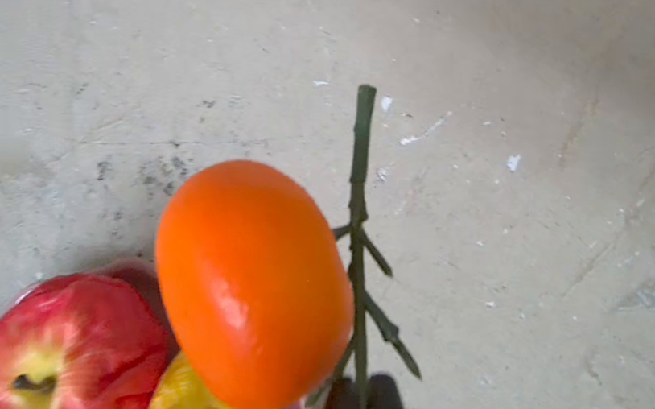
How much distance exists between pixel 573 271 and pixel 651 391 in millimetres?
59

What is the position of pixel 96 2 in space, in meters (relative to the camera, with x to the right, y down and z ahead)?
(-0.134, -0.111, 0.307)

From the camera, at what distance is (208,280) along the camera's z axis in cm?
9.5

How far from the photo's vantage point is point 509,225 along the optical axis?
0.273m

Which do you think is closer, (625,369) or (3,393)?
(3,393)

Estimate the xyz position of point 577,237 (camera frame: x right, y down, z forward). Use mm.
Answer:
(124, 14, 269)

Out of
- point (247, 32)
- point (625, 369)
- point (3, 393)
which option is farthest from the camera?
point (247, 32)

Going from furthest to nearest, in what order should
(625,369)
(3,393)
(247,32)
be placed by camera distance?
(247,32) → (625,369) → (3,393)

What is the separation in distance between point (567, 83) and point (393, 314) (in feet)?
0.467

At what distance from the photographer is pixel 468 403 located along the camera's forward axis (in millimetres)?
272

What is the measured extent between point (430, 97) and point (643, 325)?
144mm

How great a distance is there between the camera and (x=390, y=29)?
0.935 feet

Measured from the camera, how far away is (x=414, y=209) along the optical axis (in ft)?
0.917

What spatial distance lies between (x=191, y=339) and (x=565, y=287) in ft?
0.720

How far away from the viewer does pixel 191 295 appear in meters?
0.097

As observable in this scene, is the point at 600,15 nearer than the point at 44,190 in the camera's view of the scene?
Yes

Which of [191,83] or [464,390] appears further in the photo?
[191,83]

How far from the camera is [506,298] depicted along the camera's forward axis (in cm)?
27.2

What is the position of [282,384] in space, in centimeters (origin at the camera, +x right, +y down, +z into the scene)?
(-0.7, 2.7, 9.7)

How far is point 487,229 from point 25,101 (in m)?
0.261

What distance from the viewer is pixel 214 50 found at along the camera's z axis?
11.67 inches

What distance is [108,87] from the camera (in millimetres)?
303

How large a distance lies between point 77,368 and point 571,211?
227 mm
